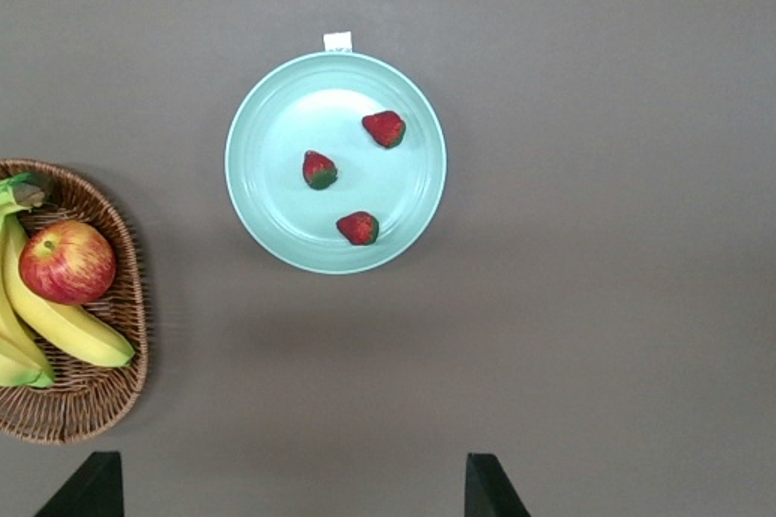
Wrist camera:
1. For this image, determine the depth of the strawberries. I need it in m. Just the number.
0.508
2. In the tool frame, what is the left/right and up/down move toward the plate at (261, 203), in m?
0.057 to the left, then 0.069 up
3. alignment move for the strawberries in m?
0.055 to the right, then 0.132 up
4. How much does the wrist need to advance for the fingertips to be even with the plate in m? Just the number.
0.384
